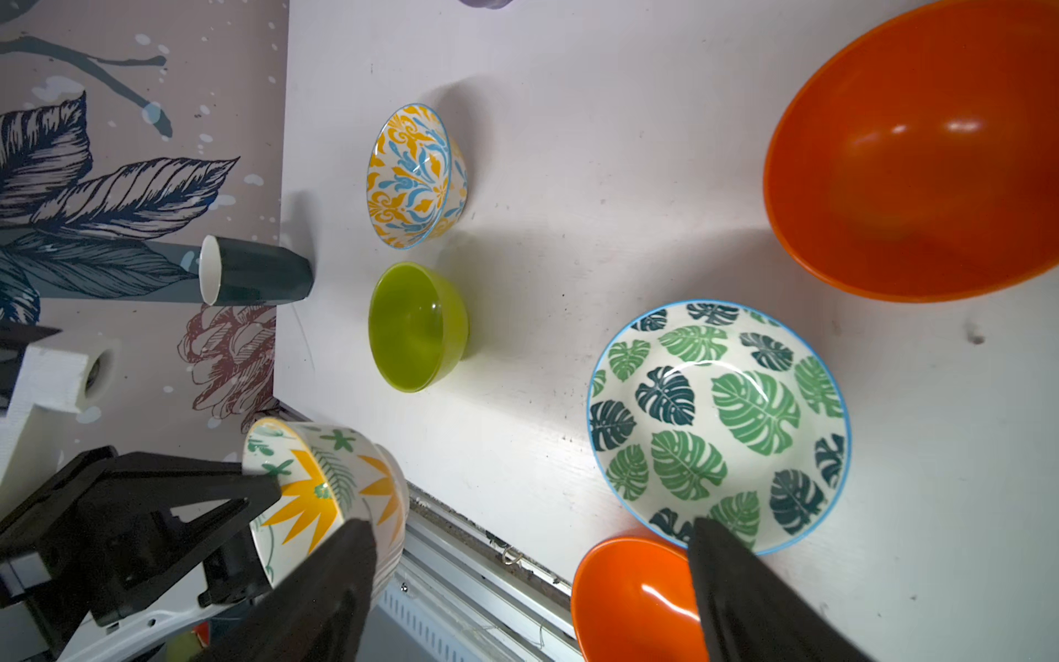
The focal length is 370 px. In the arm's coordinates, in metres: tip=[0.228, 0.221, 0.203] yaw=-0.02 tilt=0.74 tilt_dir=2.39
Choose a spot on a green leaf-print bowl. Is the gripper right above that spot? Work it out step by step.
Green leaf-print bowl: pixel (718, 425)
Where the gripper would land: (682, 416)
Offset right in the image ~ 0.020 m
Offset up in the image ~ -0.003 m
Image right, in the arm's axes = (cos(yaw), sin(yaw)) = (cos(-0.02), sin(-0.02)) = (1.000, -0.020)
Image up, in the arm's axes = (-sin(yaw), cos(yaw)) = (0.020, 1.000)
Move = offset right * image right + offset up * image up = 0.020 * (1.000, -0.020) + (-0.003) * (0.020, 1.000) = (0.020, -0.003) m
New position = tip + move = (0.228, 0.221) + (0.020, -0.003) = (0.248, 0.218) m
Length of the move = sqrt(0.020**2 + (-0.003)**2) = 0.02022 m
Lined up (within 0.02 m)? 0.02022 >= 0.02, so no
